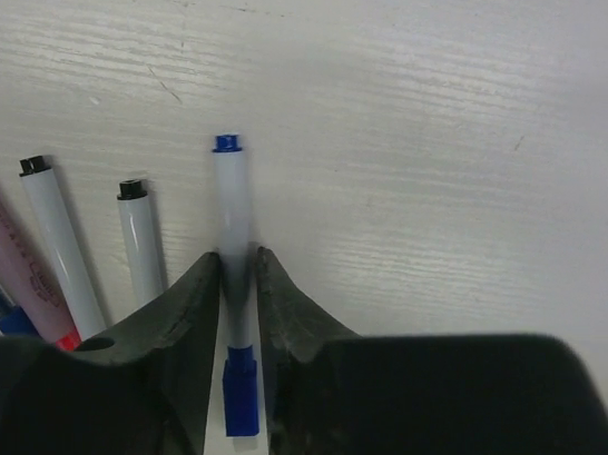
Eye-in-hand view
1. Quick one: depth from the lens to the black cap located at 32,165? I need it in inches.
5.4 in.
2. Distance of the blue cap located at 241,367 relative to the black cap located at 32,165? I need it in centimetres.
9.6 cm.
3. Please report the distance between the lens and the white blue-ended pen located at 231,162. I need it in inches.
5.4 in.
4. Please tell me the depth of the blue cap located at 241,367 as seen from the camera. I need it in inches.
6.0 in.
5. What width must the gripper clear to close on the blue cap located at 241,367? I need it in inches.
0.5 in.
